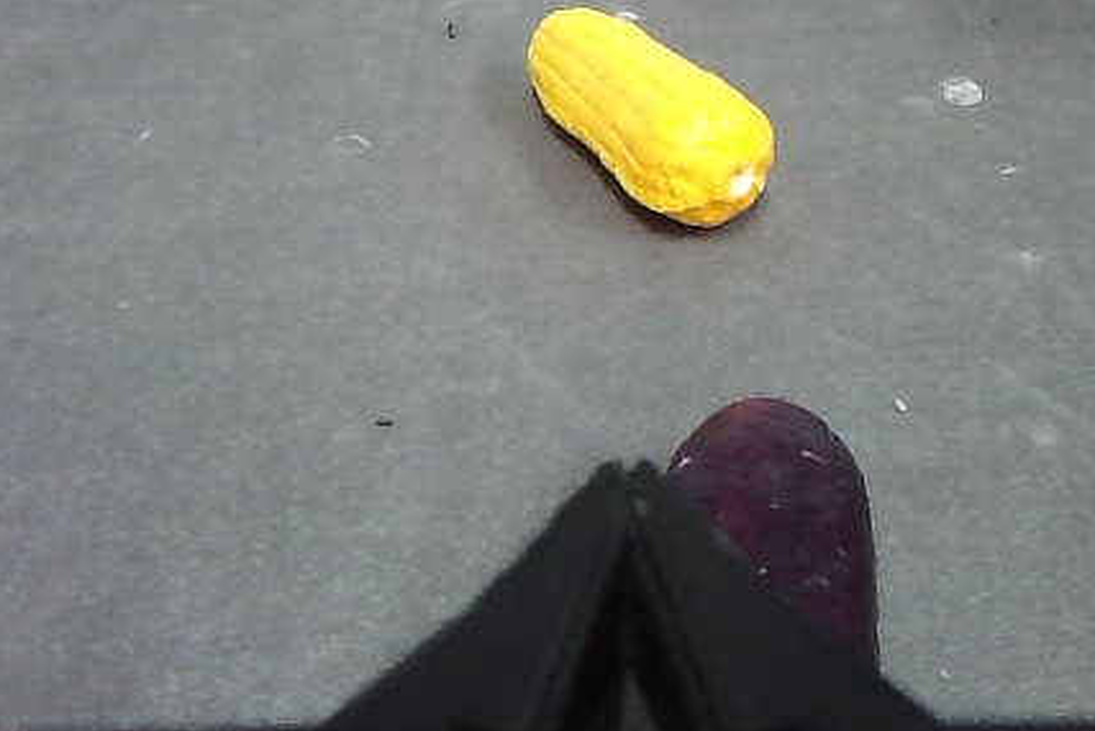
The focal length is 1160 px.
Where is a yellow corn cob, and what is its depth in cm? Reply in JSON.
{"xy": [652, 111], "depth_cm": 36.1}
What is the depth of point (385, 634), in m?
0.249
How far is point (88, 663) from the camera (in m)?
0.244
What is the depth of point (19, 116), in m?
0.437
